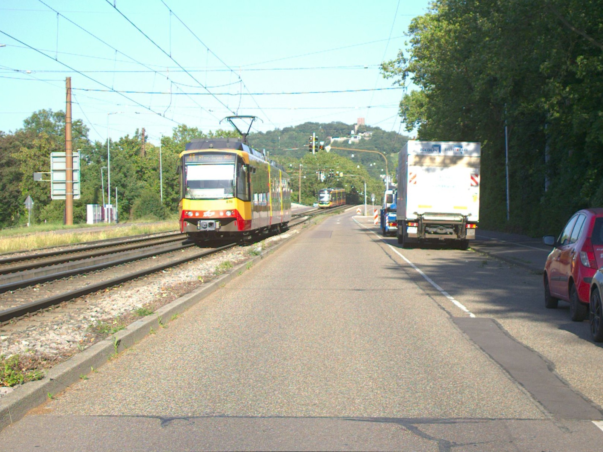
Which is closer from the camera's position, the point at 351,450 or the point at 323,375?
the point at 351,450

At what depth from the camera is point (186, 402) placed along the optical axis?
9861mm

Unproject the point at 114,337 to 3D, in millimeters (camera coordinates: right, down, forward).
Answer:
(-1940, 1151, 13389)

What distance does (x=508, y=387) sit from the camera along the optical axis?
1098 cm

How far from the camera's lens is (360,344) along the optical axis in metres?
14.2

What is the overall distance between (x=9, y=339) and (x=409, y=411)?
5621 millimetres

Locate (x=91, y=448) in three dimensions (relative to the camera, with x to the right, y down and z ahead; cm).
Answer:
(-132, 139, 813)

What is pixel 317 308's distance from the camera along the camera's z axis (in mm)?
18967

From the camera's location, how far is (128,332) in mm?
13745

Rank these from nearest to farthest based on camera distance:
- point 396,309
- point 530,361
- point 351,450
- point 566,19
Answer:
point 351,450, point 530,361, point 396,309, point 566,19

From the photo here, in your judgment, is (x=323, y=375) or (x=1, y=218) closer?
(x=323, y=375)

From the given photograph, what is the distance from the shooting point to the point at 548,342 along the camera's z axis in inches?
583

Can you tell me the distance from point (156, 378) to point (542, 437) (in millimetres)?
3824

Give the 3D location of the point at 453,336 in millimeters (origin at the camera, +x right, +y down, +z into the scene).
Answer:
(1786, 1289, 15155)

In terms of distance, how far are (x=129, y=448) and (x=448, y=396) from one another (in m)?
3.21

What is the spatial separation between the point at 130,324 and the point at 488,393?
5.44m

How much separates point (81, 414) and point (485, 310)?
10723 millimetres

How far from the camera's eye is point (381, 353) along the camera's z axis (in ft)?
43.6

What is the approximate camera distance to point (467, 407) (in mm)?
9791

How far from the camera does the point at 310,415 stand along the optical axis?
9315 millimetres

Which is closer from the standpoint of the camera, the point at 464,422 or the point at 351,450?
the point at 351,450

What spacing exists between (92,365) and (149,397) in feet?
4.17

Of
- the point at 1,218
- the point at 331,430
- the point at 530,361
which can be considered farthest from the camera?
the point at 1,218
